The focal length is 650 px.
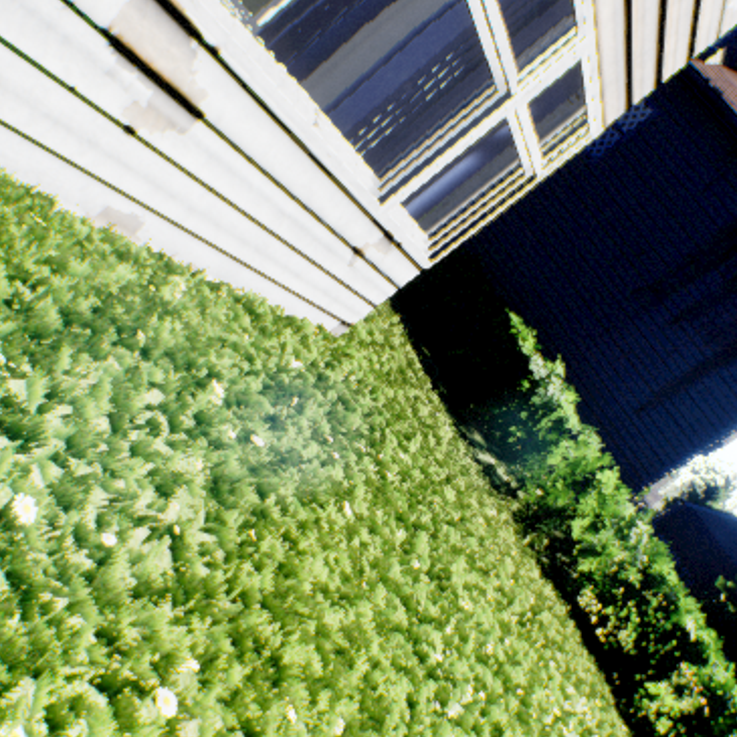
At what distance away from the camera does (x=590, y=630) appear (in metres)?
8.59

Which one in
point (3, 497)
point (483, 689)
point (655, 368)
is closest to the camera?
point (3, 497)

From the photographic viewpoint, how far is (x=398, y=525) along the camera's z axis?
4066mm

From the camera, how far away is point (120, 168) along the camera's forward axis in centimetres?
294

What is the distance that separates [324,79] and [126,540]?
5.18 meters

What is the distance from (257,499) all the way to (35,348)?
113 cm

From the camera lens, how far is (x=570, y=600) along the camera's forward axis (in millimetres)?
8374

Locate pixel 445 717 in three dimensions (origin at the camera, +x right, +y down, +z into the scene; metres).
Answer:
(0.43, 1.95, 3.39)

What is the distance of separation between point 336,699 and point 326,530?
0.91m

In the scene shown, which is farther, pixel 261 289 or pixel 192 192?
pixel 261 289

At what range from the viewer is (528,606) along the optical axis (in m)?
6.10

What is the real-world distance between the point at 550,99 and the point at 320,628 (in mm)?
3746

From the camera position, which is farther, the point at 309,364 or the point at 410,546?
the point at 309,364

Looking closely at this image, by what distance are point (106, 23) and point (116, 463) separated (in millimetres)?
1504

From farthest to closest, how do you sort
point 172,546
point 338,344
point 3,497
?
1. point 338,344
2. point 172,546
3. point 3,497

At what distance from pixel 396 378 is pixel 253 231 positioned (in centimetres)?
311

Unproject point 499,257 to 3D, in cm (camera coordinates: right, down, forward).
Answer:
(289, -235, 1414)

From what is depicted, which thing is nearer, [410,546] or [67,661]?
[67,661]

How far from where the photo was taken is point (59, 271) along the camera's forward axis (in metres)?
2.57

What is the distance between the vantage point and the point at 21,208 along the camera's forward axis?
8.68 feet

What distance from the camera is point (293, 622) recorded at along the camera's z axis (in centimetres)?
263

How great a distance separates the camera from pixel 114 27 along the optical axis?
246 cm

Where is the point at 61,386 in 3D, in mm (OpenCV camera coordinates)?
(-937, 68, 2086)
